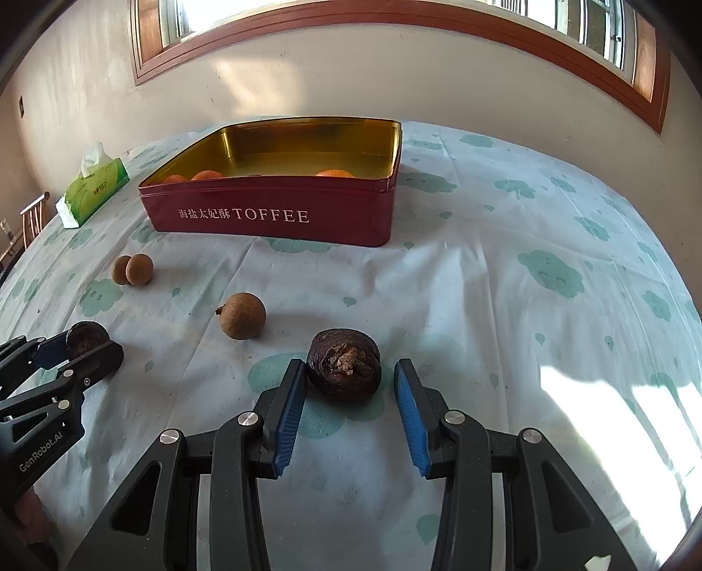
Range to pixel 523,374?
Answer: Approximately 12.1 cm.
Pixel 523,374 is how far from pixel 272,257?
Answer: roughly 17.4 cm
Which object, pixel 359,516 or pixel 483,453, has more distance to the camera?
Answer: My answer is pixel 359,516.
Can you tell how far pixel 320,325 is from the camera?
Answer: Around 14.6 cm.
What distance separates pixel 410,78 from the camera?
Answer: It's about 42.0 cm away.
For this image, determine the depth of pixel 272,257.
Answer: Looks like 18.0 cm.
